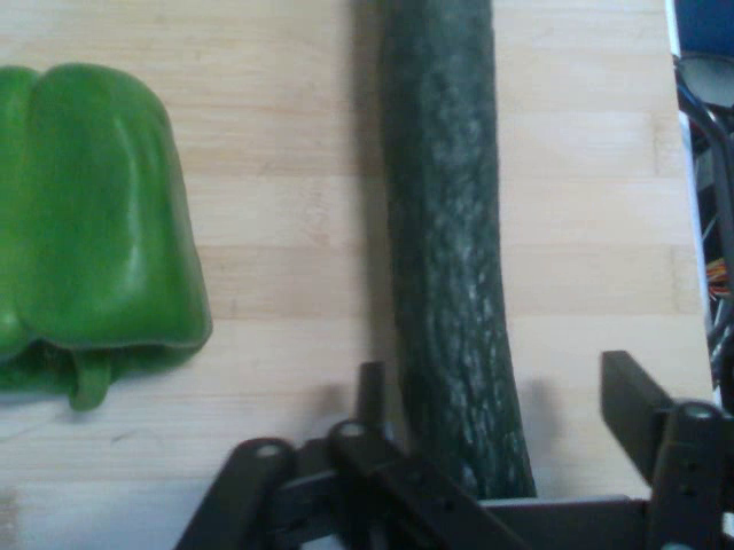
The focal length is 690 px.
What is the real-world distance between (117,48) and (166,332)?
115 mm

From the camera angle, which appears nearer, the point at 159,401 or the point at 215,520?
the point at 215,520

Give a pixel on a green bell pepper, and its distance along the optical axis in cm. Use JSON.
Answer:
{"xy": [93, 218], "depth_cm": 16.3}

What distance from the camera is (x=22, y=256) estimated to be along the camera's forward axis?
0.523ft

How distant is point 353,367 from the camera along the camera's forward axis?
221mm

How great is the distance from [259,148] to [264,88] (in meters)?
0.02

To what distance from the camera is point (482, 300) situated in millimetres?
191

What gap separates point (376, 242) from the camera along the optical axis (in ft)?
0.76

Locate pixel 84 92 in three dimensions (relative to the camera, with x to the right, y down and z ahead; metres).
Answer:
(-0.069, -0.045, 0.172)

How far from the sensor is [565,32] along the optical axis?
25.3 cm

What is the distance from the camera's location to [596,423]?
0.741 ft

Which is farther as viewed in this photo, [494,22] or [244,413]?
[494,22]

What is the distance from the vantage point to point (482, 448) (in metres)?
0.18

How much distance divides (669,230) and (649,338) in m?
0.04

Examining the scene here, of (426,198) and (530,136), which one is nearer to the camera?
(426,198)

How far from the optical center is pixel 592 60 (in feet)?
0.83

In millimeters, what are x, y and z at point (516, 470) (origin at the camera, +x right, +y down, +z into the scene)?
(39, 52, 183)

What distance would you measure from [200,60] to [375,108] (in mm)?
61
